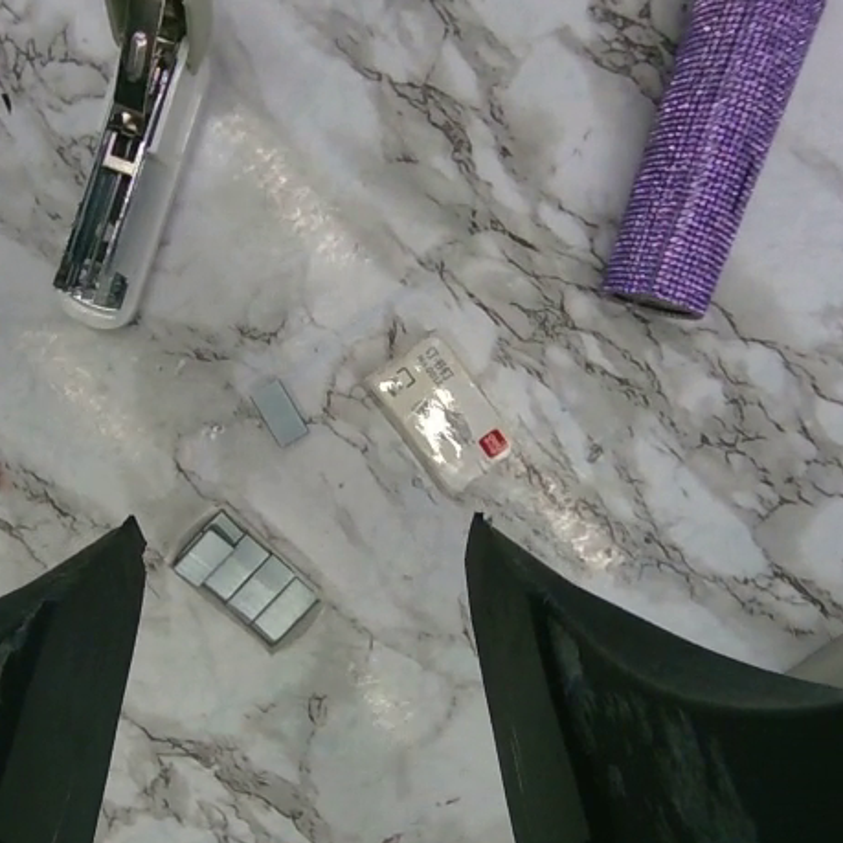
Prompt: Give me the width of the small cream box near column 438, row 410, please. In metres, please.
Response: 0.032 m

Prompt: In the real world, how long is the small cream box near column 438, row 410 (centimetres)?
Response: 5.4 cm

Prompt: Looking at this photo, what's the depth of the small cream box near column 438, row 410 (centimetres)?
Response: 26.1 cm

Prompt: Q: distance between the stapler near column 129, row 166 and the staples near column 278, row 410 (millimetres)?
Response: 98 mm

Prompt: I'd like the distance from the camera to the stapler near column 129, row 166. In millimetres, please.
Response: 237 mm

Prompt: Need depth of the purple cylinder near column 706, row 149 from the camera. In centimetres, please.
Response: 23.1 cm

